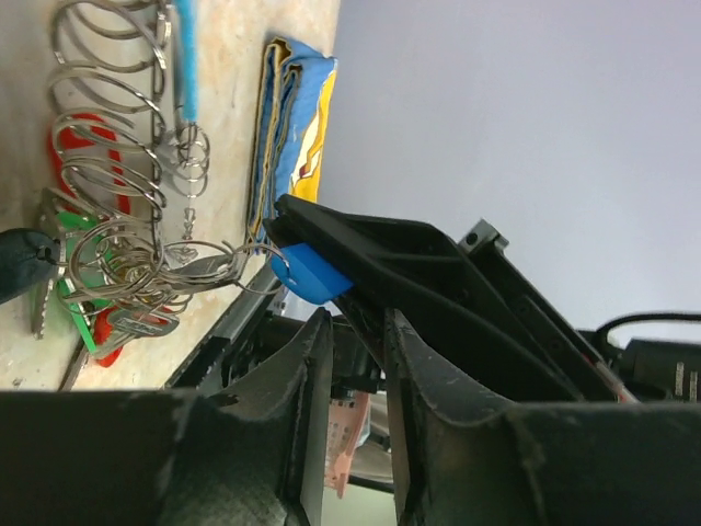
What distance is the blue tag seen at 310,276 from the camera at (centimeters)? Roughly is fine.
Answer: 15
